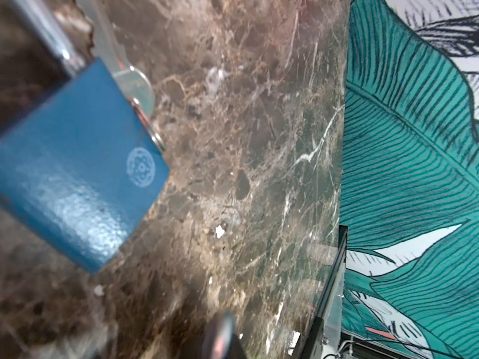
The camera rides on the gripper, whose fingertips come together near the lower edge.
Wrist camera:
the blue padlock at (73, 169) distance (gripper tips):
76 millimeters
